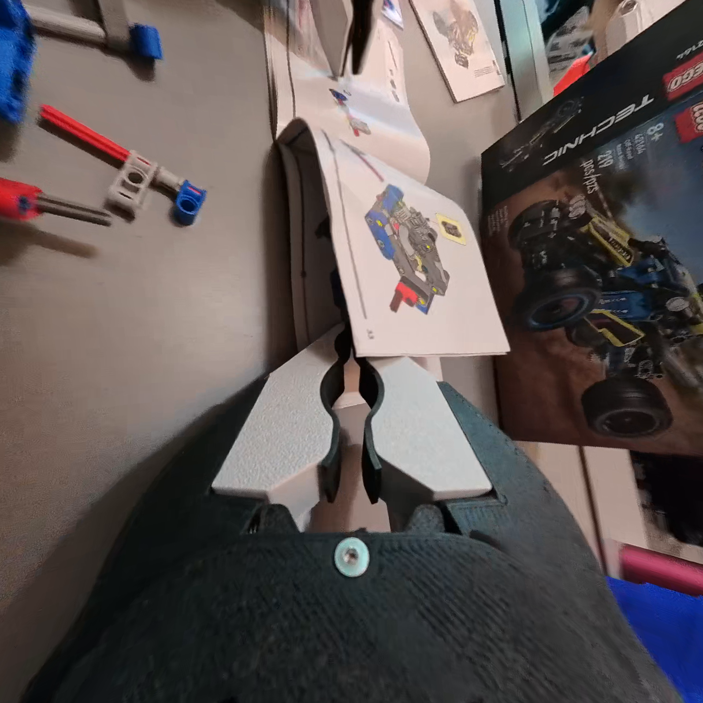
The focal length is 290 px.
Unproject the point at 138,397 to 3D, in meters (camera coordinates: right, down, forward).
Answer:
(-0.072, 0.015, 0.099)

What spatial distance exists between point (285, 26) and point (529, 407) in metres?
0.275

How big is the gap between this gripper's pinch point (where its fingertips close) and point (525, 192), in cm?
19.0

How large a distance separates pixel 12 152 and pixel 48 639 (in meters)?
0.140

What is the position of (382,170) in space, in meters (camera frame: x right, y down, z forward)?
(0.015, -0.089, 0.145)

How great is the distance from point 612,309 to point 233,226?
21.6 cm

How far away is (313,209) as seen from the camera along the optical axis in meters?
0.143

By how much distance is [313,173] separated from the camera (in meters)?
0.143

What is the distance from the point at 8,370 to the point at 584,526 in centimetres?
42.0

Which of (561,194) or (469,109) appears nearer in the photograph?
(561,194)

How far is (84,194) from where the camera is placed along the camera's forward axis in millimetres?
98

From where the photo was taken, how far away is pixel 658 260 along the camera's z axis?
164mm

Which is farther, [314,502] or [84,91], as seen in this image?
[84,91]

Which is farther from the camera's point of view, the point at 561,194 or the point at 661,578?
the point at 661,578

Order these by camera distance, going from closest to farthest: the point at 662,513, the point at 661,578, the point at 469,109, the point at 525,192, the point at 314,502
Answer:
the point at 314,502, the point at 525,192, the point at 469,109, the point at 661,578, the point at 662,513

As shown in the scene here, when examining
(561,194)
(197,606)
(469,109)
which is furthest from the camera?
(469,109)

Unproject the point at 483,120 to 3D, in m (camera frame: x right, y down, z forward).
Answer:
(0.134, -0.233, 0.298)

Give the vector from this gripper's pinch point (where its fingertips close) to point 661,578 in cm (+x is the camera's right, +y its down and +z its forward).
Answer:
(31.9, 24.7, 15.0)

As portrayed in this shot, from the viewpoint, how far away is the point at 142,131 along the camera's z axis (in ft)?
0.366

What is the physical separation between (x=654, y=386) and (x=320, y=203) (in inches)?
7.93

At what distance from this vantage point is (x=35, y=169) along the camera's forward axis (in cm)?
9.2

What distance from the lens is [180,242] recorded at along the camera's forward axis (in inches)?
4.48

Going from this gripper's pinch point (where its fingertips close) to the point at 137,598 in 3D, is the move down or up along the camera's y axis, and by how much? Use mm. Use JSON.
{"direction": "down", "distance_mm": 52}

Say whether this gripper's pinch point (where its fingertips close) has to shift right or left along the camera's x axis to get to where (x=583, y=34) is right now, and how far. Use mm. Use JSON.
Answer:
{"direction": "right", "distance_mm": 1421}

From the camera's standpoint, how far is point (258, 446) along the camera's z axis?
2.88 inches

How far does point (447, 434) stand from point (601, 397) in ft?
0.528

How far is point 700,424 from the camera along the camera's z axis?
145 millimetres
